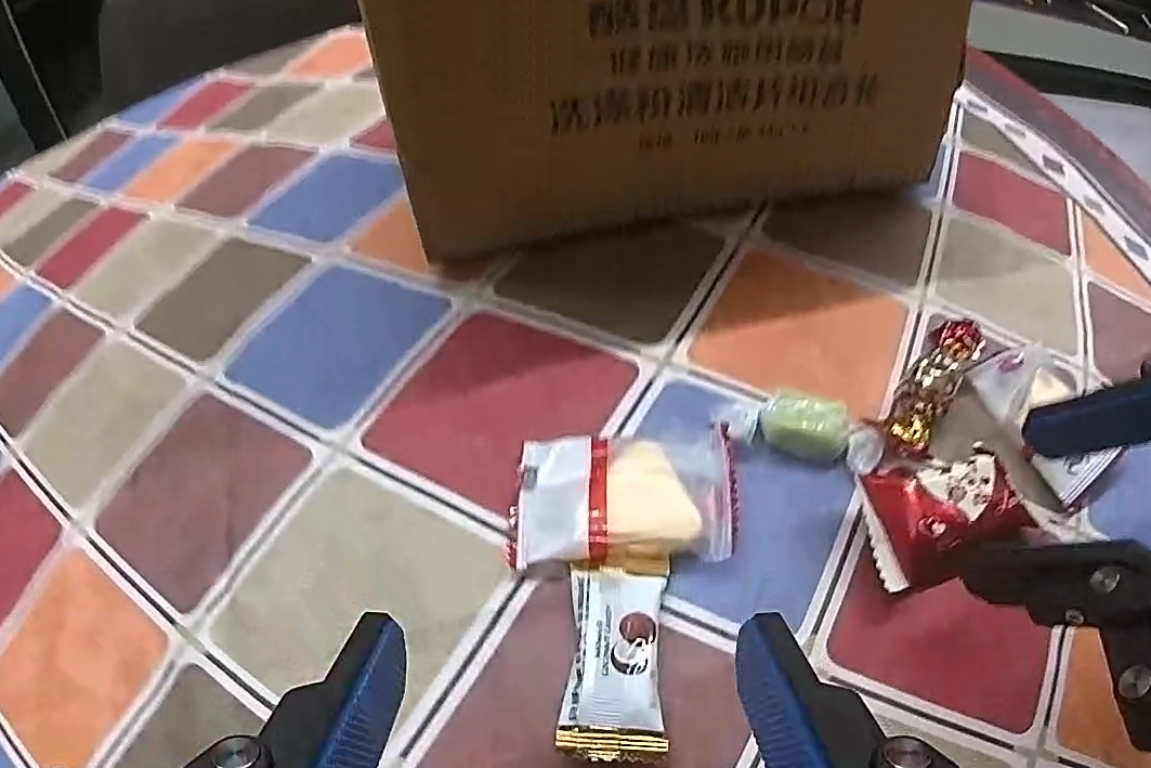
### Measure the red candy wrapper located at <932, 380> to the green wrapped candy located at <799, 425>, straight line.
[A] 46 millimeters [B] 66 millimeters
[A] 46 millimeters

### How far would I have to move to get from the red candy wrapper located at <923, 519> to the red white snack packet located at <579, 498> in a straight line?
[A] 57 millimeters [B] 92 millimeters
[B] 92 millimeters

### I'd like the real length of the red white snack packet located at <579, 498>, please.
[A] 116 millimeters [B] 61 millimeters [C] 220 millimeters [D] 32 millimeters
[B] 61 millimeters

